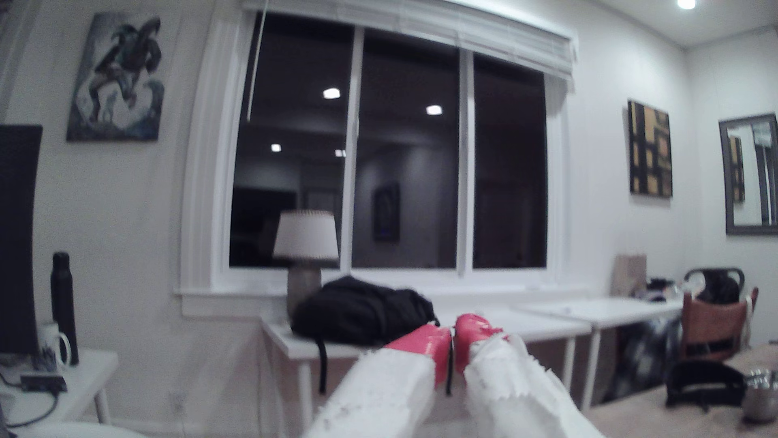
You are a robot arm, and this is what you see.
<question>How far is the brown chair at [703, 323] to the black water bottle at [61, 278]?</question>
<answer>I get 1803 mm.</answer>
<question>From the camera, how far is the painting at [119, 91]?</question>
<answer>Its depth is about 1400 mm.</answer>
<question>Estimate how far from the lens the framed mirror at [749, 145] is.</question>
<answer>The framed mirror at [749, 145] sits about 2140 mm away.</answer>
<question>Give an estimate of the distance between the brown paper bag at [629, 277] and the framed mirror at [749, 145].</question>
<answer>Just about 1140 mm.</answer>
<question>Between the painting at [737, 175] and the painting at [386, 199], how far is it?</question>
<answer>Straight line: 2003 mm.</answer>
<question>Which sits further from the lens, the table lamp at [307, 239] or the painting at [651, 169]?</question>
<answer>the painting</answer>
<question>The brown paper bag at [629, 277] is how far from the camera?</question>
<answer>Close to 2141 mm.</answer>
